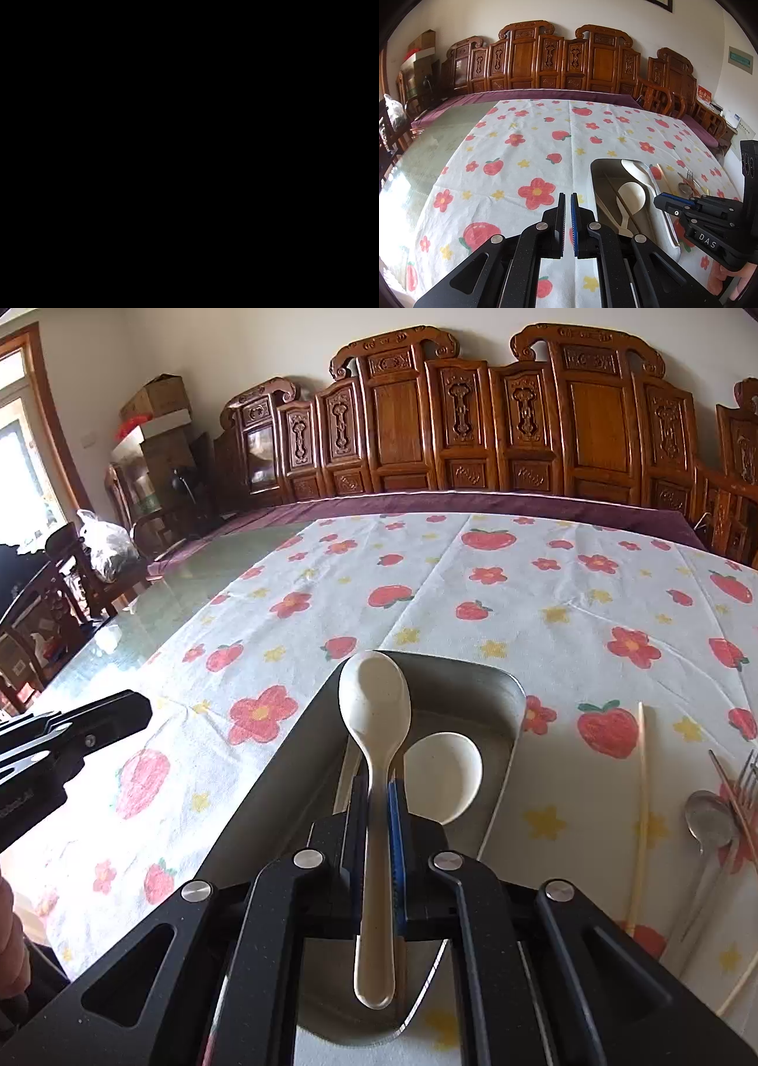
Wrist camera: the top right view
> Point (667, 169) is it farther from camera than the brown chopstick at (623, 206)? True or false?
true
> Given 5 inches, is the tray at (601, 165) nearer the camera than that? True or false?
false
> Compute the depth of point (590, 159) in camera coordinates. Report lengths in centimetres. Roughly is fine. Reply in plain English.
From where the picture was taken, point (590, 159) is about 34 centimetres away.
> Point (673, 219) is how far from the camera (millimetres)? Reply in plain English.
The estimated depth of point (673, 219) from the camera is 224 millimetres.
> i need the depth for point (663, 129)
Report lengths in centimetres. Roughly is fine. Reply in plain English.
In camera coordinates, point (663, 129) has a depth of 51 centimetres.
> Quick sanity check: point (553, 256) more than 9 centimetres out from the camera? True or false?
false
